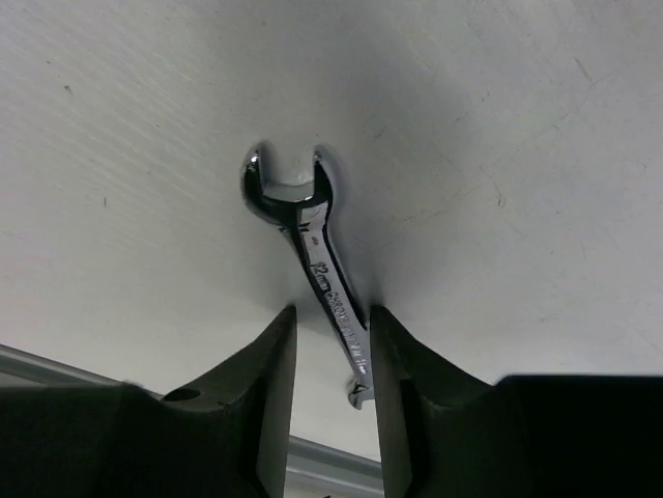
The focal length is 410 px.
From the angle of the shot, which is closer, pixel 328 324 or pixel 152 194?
pixel 152 194

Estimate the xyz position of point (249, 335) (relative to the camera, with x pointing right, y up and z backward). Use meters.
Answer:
(-0.034, -0.033, -0.159)

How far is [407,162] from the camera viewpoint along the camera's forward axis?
102 millimetres

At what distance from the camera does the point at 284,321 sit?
0.126 m

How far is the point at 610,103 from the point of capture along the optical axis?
91 mm

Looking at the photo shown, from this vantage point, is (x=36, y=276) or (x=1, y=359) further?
(x=1, y=359)

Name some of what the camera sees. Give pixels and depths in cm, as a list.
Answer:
- small wrench (311, 244): 11.7 cm

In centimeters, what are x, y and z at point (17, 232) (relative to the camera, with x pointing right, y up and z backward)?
(-9.4, 0.6, -11.9)

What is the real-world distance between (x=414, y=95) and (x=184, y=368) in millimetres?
149

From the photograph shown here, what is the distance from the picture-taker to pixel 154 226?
0.384 ft

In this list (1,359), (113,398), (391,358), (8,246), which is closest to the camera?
(113,398)

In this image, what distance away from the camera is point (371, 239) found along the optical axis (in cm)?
12.1

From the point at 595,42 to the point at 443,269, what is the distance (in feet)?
0.234

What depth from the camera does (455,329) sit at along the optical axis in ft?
0.512

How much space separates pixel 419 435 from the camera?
61 millimetres

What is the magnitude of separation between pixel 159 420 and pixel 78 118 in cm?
8.2

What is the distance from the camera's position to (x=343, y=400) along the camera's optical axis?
7.99 inches

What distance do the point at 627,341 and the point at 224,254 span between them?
161 millimetres
